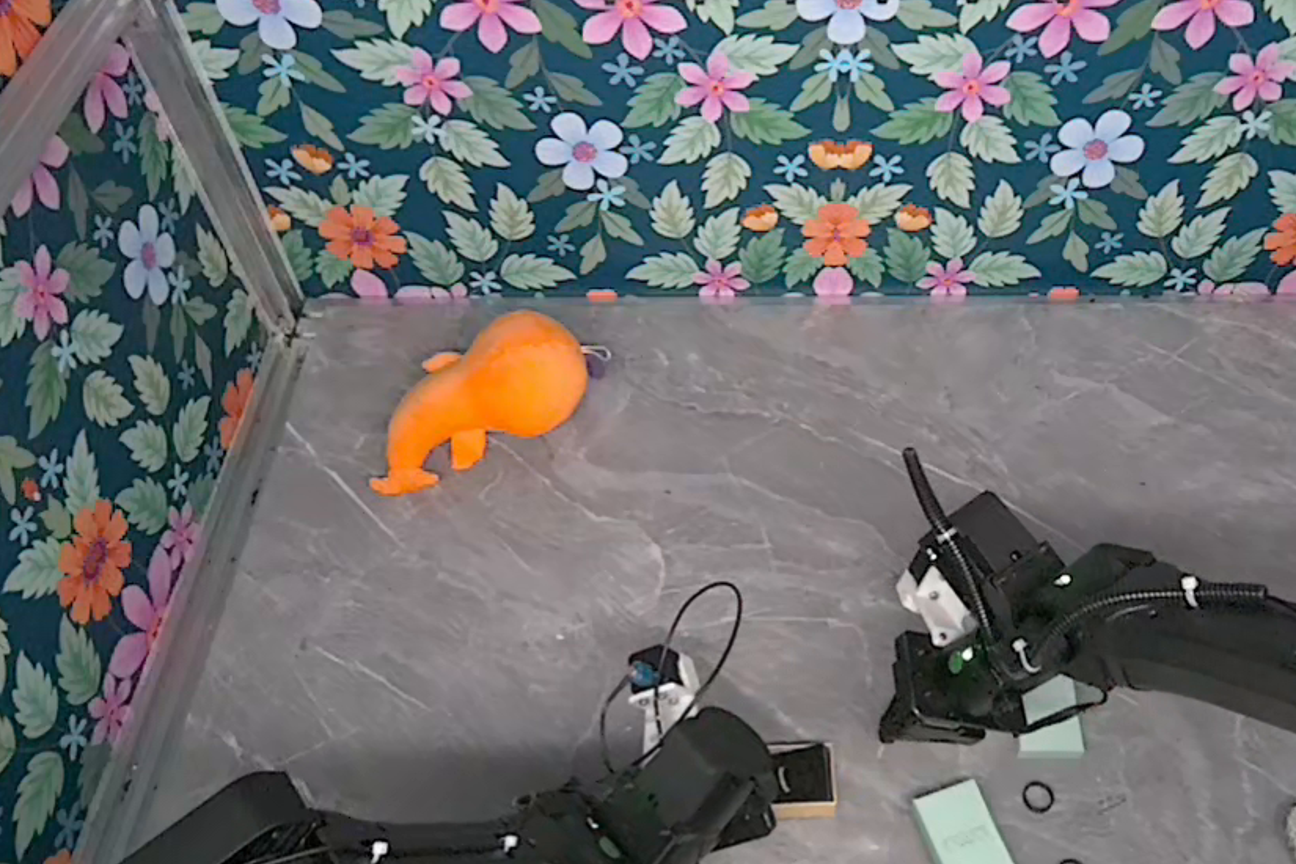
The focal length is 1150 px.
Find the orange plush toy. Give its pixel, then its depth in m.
(525, 374), 1.083 m
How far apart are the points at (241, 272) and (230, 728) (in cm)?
49.1
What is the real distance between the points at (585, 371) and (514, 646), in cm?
27.3
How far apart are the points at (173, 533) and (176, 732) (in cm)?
21.1
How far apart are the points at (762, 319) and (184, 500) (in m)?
0.590
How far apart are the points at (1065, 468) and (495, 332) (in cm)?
55.9
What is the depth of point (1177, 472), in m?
1.100
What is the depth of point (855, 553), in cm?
103.9
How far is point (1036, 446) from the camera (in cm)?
111.9
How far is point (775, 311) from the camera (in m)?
1.224
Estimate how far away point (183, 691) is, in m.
0.971
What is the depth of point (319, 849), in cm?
48.5
